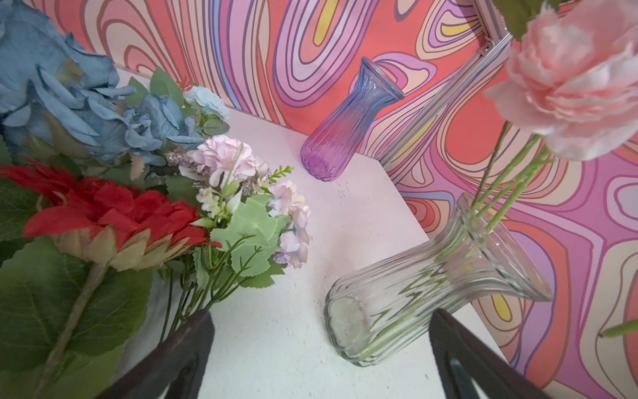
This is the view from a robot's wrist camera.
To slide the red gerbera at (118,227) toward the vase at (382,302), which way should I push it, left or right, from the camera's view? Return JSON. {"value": "right"}
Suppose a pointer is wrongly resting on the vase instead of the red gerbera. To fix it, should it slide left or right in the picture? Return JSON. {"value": "left"}
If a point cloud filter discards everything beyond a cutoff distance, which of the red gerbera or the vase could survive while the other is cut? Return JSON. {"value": "the red gerbera"}
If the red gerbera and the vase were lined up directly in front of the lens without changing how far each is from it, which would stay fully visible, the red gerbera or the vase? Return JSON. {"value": "the red gerbera"}
